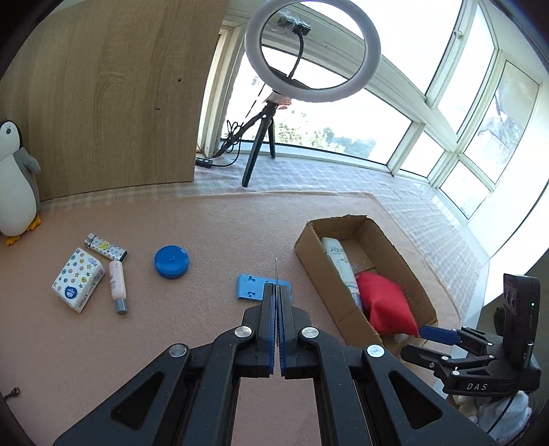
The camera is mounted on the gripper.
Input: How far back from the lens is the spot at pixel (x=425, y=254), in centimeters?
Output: Its depth is about 52.2 centimeters.
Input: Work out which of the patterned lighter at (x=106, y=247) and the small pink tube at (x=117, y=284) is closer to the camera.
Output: The small pink tube.
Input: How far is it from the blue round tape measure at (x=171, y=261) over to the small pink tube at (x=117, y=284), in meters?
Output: I get 0.083 meters.
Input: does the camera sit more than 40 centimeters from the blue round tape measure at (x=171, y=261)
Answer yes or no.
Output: no
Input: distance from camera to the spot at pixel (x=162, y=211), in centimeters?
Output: I'd estimate 32.5 centimeters.
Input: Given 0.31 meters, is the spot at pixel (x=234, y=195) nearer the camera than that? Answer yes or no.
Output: no
